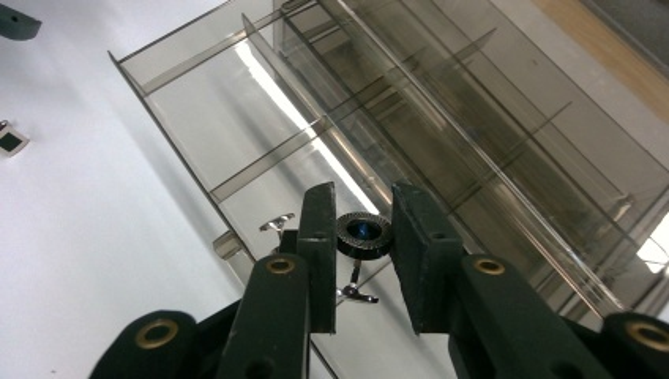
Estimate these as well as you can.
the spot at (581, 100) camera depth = 22 cm
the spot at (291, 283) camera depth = 7 cm
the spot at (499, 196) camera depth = 14 cm
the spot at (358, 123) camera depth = 19 cm
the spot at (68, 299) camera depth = 20 cm
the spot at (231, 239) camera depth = 15 cm
